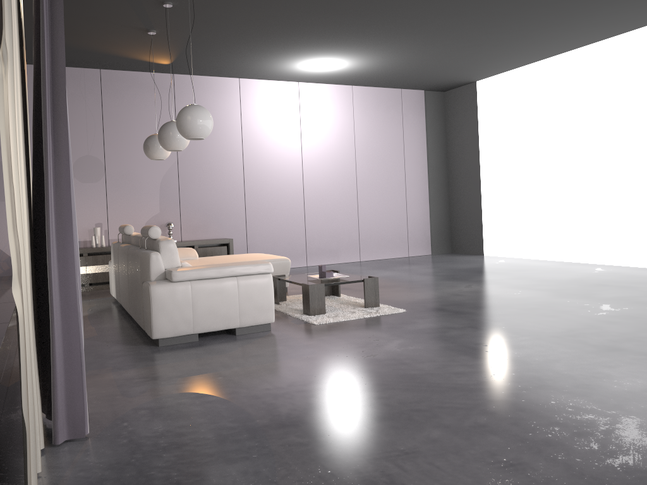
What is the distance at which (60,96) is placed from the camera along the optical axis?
228cm

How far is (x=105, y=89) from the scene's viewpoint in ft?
25.5

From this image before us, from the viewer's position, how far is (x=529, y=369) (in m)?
3.06

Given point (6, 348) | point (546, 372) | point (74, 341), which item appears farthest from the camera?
point (6, 348)

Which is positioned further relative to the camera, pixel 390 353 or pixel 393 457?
pixel 390 353

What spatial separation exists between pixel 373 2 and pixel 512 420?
4515 millimetres

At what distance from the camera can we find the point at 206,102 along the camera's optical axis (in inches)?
331

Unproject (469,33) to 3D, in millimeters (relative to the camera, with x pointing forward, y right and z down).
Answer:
(6889, 1800, -2230)

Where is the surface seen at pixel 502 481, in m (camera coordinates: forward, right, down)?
(1.85, 0.59, 0.88)

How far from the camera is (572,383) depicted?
279 centimetres

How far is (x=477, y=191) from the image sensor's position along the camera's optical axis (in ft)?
31.9

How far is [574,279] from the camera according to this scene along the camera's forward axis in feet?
20.8

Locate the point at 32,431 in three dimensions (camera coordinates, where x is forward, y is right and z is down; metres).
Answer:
(1.92, -1.00, 0.74)

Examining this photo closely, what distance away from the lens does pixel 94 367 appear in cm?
351

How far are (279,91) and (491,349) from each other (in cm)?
635

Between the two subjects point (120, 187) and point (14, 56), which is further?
point (120, 187)

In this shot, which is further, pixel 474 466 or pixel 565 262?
pixel 565 262

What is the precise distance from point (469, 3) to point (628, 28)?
2528 millimetres

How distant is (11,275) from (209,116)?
171 inches

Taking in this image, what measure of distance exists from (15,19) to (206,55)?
5.46 meters

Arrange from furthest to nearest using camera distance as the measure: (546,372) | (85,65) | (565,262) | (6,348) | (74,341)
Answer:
(565,262), (85,65), (6,348), (546,372), (74,341)

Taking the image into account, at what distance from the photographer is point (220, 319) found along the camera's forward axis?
413 centimetres

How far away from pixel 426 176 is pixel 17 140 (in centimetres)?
869
